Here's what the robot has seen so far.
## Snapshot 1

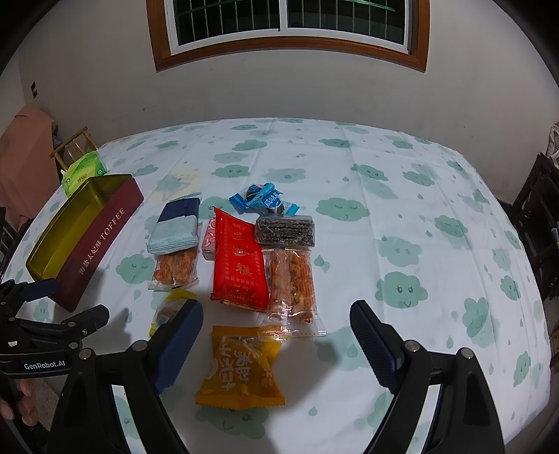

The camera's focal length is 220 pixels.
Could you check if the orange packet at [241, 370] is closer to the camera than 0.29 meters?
yes
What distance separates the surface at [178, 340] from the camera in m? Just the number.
0.079
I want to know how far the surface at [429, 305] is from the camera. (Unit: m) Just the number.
0.181
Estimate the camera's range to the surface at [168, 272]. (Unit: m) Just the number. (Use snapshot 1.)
0.199
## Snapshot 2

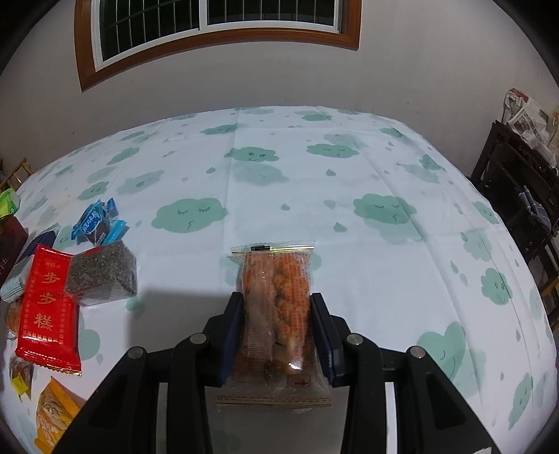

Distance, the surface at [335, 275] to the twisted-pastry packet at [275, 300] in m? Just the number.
0.055
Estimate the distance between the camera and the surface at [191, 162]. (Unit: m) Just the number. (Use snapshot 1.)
0.375
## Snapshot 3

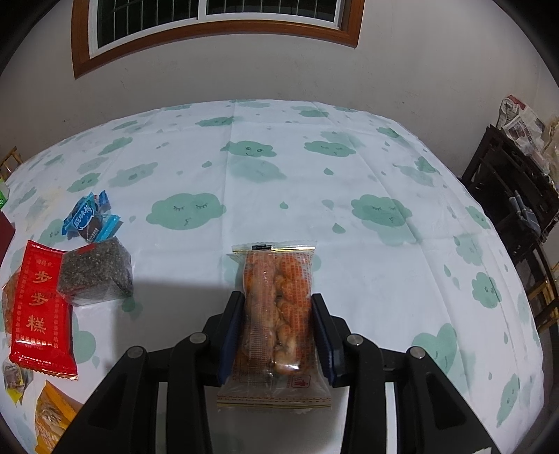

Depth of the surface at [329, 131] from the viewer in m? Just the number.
0.302
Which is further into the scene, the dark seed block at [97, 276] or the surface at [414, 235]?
surface at [414, 235]
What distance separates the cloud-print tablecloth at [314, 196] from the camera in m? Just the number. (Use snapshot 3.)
0.195
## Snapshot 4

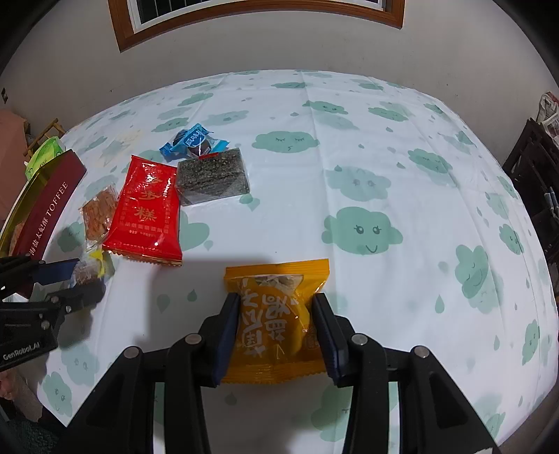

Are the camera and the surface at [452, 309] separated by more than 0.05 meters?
yes
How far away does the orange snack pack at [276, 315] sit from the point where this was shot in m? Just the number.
0.099
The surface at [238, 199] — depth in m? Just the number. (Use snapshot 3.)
0.184
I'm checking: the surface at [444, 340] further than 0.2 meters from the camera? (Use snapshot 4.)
no
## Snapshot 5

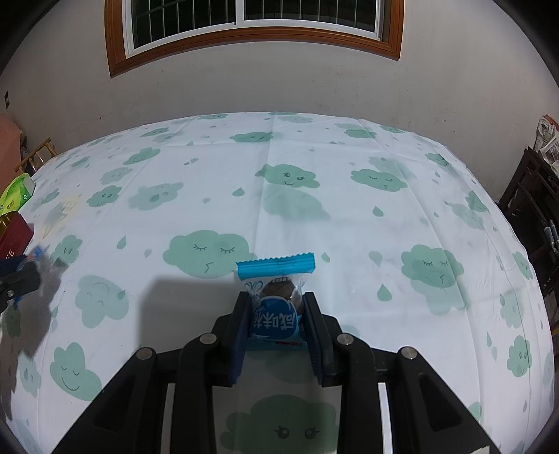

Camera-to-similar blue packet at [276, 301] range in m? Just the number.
0.099
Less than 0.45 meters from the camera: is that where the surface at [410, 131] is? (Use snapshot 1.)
no
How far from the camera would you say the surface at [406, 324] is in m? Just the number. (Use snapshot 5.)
0.115
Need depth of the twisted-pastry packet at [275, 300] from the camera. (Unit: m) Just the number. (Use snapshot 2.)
0.105
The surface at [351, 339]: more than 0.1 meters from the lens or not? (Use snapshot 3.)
no
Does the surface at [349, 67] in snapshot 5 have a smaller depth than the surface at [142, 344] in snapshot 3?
no
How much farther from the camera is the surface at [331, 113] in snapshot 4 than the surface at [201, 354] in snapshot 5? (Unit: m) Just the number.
0.190
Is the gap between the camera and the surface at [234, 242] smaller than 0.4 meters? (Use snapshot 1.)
yes
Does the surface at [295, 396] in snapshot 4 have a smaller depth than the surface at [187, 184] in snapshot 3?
yes
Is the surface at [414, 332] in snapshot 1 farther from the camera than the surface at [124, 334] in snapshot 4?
yes
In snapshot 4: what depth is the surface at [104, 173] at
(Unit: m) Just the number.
0.223
